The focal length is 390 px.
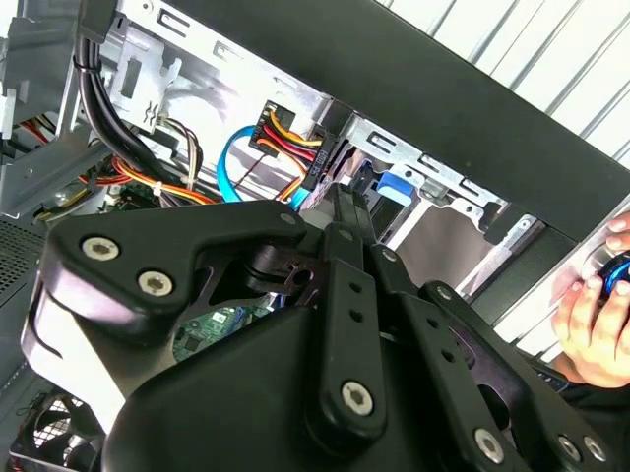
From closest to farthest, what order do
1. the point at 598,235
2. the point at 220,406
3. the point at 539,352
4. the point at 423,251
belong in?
the point at 220,406 < the point at 423,251 < the point at 598,235 < the point at 539,352

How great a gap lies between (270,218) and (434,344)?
0.054 metres

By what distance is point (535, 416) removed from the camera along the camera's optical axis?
8.6 cm

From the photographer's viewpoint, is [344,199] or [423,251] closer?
[344,199]

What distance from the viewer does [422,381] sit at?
0.267 feet

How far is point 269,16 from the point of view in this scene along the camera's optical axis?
5.34 inches

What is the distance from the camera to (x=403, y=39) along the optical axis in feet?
0.450

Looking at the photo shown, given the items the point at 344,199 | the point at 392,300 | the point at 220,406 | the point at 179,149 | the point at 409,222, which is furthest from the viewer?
the point at 179,149

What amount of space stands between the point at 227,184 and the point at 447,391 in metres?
0.128

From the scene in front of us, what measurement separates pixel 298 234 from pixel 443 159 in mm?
78

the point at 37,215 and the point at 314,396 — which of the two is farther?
the point at 37,215

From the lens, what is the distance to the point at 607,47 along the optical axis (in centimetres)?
29.1

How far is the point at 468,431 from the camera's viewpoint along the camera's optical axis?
67 mm

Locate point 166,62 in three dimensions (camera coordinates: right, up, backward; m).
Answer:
(-0.095, 0.111, -0.249)

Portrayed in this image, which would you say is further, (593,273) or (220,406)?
(593,273)

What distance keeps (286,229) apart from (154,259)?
4.3cm

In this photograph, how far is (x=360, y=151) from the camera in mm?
199

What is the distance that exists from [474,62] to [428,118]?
0.625 ft

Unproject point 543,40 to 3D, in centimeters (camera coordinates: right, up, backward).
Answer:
(17.3, 14.5, -29.0)

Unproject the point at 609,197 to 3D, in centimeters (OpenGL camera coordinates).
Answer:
(12.6, 1.6, -16.4)

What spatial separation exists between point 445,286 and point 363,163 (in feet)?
0.279

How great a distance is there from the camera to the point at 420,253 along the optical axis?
301 millimetres

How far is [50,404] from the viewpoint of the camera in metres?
0.360
